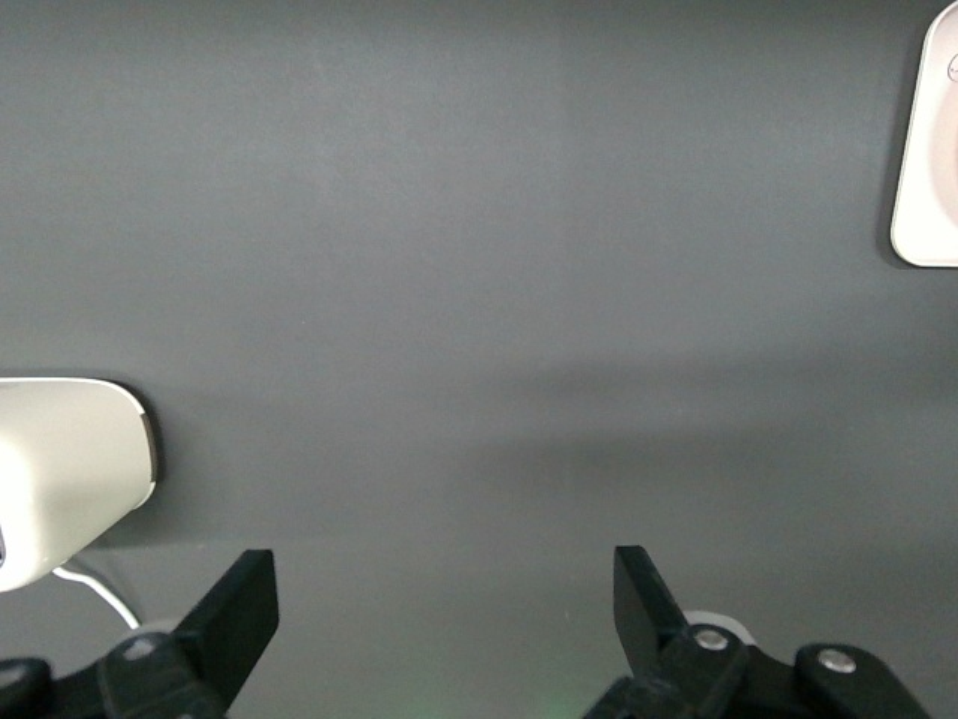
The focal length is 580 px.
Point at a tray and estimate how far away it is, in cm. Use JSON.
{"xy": [931, 181], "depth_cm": 50.9}
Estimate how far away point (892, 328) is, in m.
0.546
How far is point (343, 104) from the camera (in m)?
0.498
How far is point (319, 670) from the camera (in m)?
0.630
